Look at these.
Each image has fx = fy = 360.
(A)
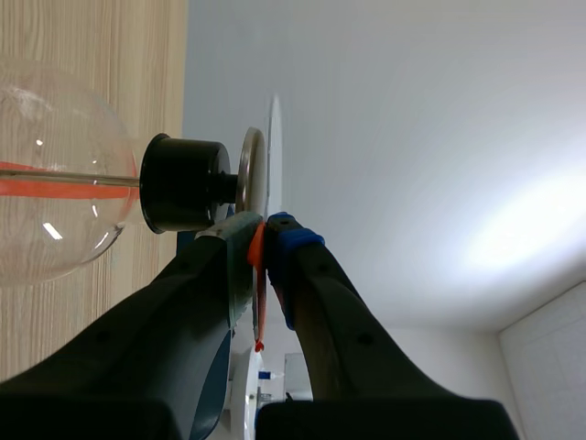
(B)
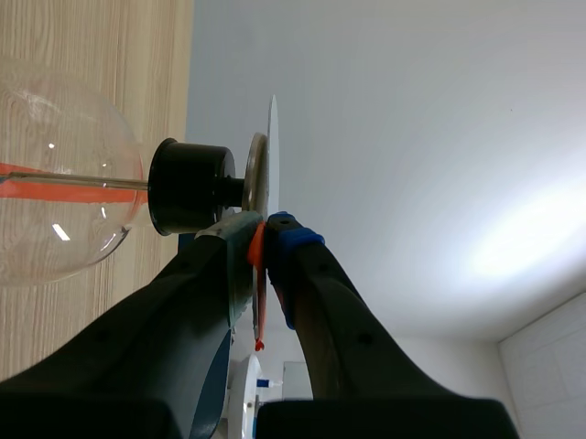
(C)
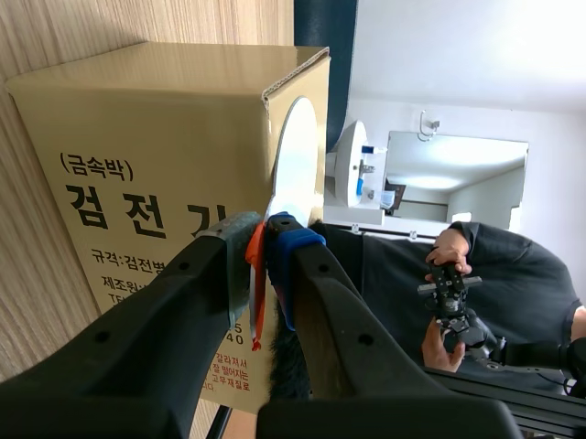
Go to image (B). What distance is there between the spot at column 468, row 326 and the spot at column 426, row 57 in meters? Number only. 1.99
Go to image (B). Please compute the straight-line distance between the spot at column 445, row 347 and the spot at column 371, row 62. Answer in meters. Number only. 2.26
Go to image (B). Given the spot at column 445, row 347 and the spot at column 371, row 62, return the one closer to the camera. spot at column 371, row 62
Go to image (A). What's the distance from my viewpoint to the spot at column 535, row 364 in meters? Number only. 2.21
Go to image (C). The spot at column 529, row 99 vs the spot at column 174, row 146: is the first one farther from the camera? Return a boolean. True
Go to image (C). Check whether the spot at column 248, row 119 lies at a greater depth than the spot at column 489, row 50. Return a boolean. False
